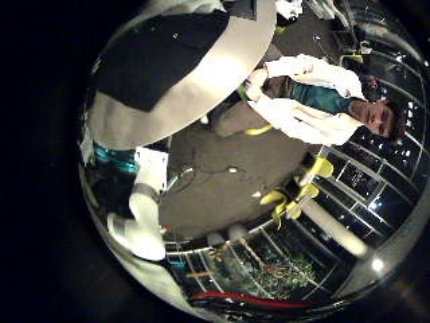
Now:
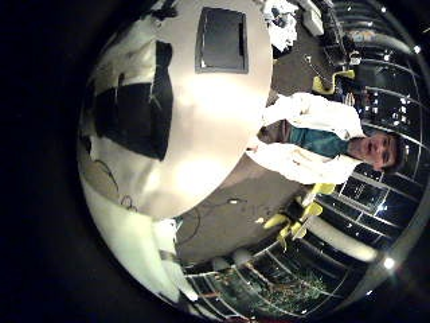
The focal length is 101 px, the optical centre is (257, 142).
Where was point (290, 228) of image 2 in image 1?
[286, 206]
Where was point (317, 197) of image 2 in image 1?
[315, 180]
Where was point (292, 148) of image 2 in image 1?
[294, 104]
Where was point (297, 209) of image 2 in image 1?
[294, 188]
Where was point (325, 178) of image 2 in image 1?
[326, 136]
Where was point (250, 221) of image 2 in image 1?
[247, 194]
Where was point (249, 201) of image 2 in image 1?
[247, 172]
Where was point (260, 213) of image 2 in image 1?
[257, 186]
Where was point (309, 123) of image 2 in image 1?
[312, 79]
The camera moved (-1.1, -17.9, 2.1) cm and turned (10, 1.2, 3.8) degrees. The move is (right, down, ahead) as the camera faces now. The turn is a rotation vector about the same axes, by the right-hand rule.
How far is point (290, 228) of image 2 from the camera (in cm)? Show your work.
In image 1: (286, 206)
Lens distortion: too large to triangulate
Depth by eye ≈ 222.3 cm
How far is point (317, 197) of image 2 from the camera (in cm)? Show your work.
In image 1: (315, 180)
Lens distortion: too large to triangulate
Depth by eye ≈ 294.5 cm
